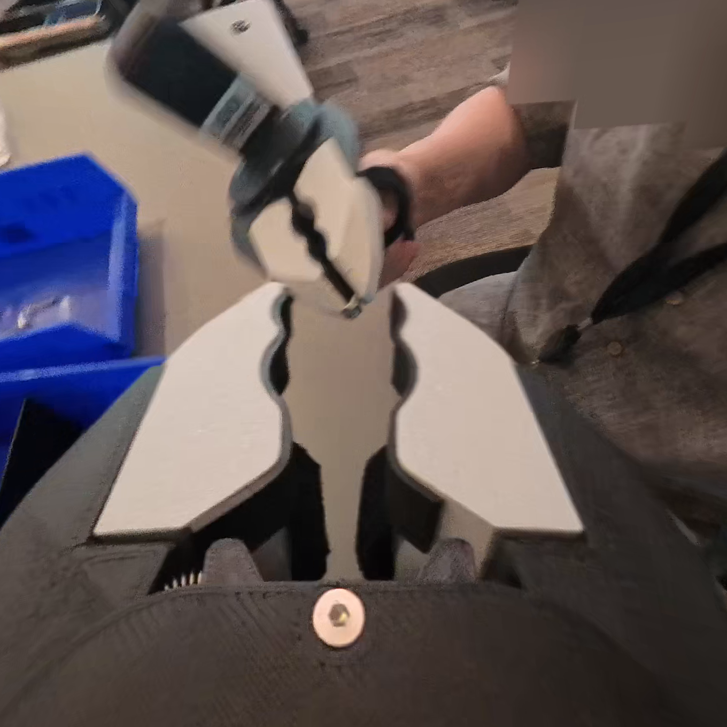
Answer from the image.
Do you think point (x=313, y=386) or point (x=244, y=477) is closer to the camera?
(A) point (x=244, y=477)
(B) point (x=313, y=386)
A
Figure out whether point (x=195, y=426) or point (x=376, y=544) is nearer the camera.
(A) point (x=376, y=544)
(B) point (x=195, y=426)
B
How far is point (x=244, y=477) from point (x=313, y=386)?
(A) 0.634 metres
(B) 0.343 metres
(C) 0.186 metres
B
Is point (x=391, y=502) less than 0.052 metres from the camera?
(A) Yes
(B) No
B
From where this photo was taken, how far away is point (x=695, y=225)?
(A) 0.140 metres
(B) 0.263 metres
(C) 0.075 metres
B
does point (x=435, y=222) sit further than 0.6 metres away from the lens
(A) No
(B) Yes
B
